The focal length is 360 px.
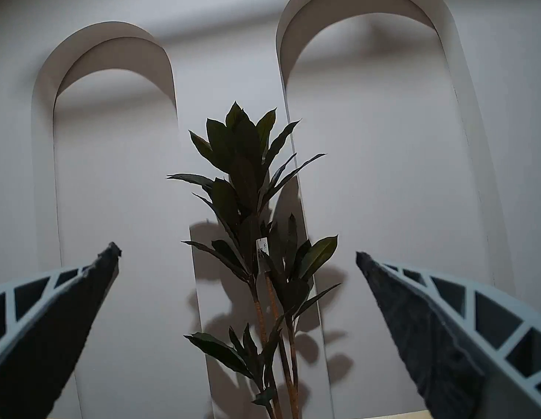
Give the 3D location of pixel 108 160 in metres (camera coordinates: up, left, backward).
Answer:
(0.240, 0.839, -1.781)

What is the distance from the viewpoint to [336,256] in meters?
1.681

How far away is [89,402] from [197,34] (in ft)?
6.368

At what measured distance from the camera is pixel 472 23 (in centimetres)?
142.7

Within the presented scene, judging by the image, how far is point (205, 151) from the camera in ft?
4.151

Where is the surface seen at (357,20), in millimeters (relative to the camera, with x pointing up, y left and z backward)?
(925, -443, -1668)

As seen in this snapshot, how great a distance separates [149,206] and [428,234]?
1322mm

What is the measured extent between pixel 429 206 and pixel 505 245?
34.7 cm

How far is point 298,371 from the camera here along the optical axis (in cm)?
149.9

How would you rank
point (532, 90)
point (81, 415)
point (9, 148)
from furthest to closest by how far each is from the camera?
point (81, 415), point (9, 148), point (532, 90)

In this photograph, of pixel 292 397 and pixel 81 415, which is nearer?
pixel 292 397

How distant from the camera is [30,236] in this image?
1.621 m

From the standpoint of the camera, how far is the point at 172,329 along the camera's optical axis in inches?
68.25

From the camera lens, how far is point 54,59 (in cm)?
167.3

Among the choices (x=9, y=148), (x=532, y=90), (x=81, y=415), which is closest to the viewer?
(x=532, y=90)

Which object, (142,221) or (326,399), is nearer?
(326,399)

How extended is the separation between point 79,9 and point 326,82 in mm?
1323

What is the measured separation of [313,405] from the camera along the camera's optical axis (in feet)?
4.900

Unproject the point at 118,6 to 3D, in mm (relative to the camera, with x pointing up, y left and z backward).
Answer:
(1000, 754, -1593)

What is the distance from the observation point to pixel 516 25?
4.606 feet

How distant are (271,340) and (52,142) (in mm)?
1524

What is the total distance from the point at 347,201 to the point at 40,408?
64.77 inches
